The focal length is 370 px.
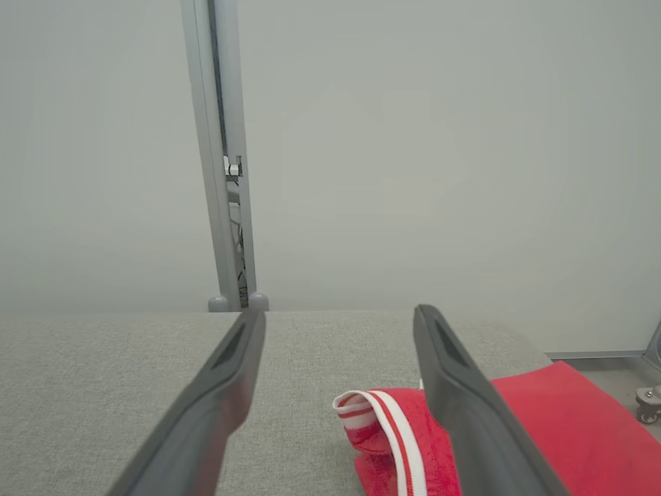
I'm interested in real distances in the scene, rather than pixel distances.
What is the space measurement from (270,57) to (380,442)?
0.583 meters

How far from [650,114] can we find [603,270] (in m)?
0.300

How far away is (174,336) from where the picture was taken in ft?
1.234

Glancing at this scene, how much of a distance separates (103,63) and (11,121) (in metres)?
0.181

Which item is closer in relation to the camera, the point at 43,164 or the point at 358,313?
the point at 358,313

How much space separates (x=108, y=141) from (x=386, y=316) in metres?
0.533

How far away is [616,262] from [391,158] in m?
0.525

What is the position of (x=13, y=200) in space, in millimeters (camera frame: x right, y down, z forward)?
(-544, -82, 634)

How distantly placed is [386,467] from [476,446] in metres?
0.169

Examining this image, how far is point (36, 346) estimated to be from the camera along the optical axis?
1.159ft

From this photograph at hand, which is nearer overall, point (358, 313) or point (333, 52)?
point (358, 313)

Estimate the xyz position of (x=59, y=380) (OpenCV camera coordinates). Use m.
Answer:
(-0.232, 0.113, 0.303)

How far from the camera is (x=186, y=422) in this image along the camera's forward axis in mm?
69

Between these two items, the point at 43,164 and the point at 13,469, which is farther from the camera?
the point at 43,164

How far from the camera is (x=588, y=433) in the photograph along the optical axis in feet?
0.680

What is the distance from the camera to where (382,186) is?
2.217 ft

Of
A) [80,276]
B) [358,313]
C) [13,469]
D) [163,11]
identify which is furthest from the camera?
[80,276]

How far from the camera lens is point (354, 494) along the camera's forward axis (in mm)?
218

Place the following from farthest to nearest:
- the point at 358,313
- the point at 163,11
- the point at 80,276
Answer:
the point at 80,276 > the point at 163,11 > the point at 358,313

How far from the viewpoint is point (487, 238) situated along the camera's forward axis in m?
0.717

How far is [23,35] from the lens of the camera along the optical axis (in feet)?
1.833

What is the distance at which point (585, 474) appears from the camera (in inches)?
7.32

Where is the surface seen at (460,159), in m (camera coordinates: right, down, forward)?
(0.229, -0.156, 0.665)
